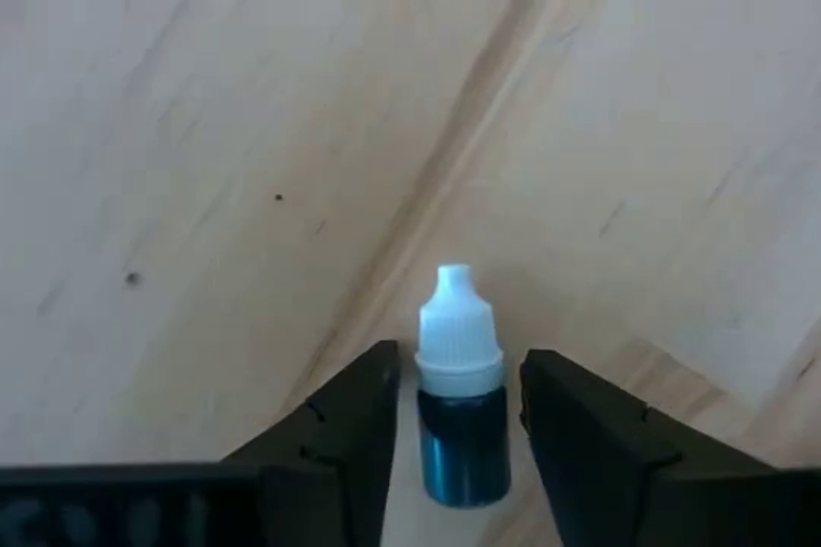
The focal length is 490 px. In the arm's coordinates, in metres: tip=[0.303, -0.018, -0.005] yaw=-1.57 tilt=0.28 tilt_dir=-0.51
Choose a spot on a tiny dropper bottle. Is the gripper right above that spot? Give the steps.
Tiny dropper bottle: at (462, 400)
Spot straight below the gripper: (463, 364)
Error right in the image ≈ -0.005 m
Error up in the image ≈ -0.001 m
Image right, in the arm's axes = (cos(yaw), sin(yaw)) = (cos(-1.57), sin(-1.57)) = (0.001, -1.000)
Image up, in the arm's axes = (-sin(yaw), cos(yaw)) = (1.000, 0.001)
Move = error right × image right + error up × image up = -0.005 × (0.001, -1.000) + (-0.001) × (1.000, 0.001) = (-0.001, 0.005) m
Goal = tip + move = (0.303, -0.018) + (-0.001, 0.005) = (0.302, -0.013) m
Distance to move = √((-0.001)² + 0.005²) = 0.005 m
Lined up (within 0.02 m)? 0.005 < 0.02, so yes
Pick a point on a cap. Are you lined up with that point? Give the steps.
Cap: at (459, 354)
Spot straight below the gripper: (463, 364)
Error right in the image ≈ -0.005 m
Error up in the image ≈ 0.007 m
Image right, in the arm's axes = (cos(yaw), sin(yaw)) = (cos(-1.57), sin(-1.57)) = (0.001, -1.000)
Image up, in the arm's axes = (-sin(yaw), cos(yaw)) = (1.000, 0.001)
Move = error right × image right + error up × image up = -0.005 × (0.001, -1.000) + 0.007 × (1.000, 0.001) = (0.007, 0.005) m
Goal = tip + move = (0.303, -0.018) + (0.007, 0.005) = (0.310, -0.013) m
Distance to move = √(0.007² + 0.005²) = 0.009 m
Lined up (within 0.02 m)? 0.009 < 0.02, so yes
